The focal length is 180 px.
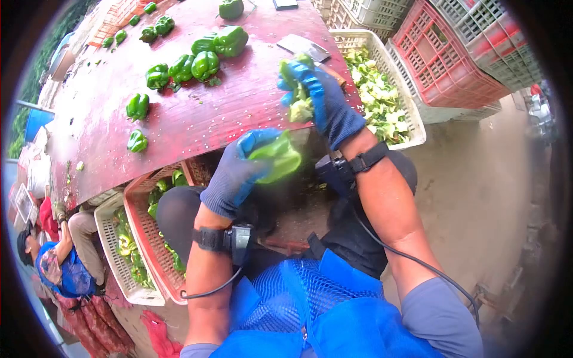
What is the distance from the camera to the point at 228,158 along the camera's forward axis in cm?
26.4

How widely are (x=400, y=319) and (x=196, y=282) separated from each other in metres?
0.316

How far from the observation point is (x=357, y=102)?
1.385 feet

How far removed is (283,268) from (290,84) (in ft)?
1.046

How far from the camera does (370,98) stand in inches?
20.37

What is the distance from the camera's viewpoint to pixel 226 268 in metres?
0.276

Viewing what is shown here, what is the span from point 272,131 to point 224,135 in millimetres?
196

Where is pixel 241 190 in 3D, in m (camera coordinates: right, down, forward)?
(-0.061, 0.012, 0.261)

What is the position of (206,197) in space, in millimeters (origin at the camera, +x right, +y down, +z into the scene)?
(-116, 22, 259)

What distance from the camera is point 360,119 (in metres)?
0.247

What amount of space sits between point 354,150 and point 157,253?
2.534 ft

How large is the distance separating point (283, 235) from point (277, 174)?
53.2 cm

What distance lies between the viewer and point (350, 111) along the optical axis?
24.6 centimetres

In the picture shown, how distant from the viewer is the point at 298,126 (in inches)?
16.44

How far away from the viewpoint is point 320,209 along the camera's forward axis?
764 mm

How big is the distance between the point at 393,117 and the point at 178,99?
2.318 ft

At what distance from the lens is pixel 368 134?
25.4cm

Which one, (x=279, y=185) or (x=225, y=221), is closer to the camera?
(x=225, y=221)

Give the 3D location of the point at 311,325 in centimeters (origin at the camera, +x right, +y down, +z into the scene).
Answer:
(3.5, 18.1, 17.8)
